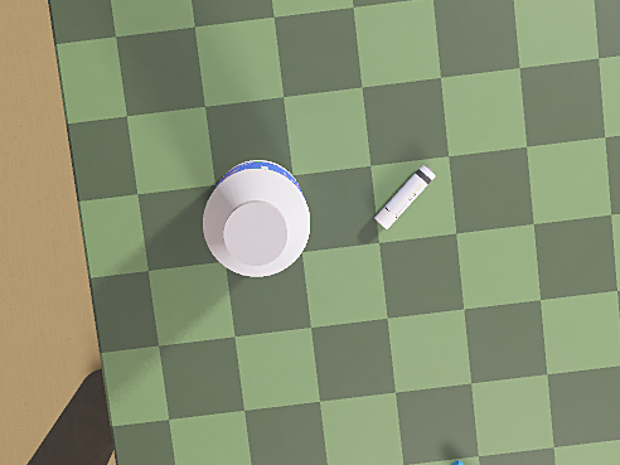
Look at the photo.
Find the real distance, not the image one, between the battery near <405, 197> and pixel <97, 155>. -> Approximately 18.8 centimeters.
Which lies at a shorter distance from the camera: the bottle near <256, 219> or pixel <97, 155>? -> It's the bottle near <256, 219>.
Please compute the straight-line distance between the bottle near <256, 219> and pixel <269, 286>. -> About 14.2 centimeters.
How far is pixel <95, 110> to pixel <581, 22>? -> Roughly 29.8 centimeters.
Distance of pixel <581, 22> from the lens? -> 53.7 centimeters.
Tell me the distance from the viewpoint to the battery near <405, 197>. -> 53.6 centimeters, roughly.
So how far away from us is pixel <88, 218> in this picture? -> Pixel <88, 218> sits about 53.9 centimeters away.
Tell me the distance from the camera to pixel <316, 281>. -> Approximately 55.1 centimeters.
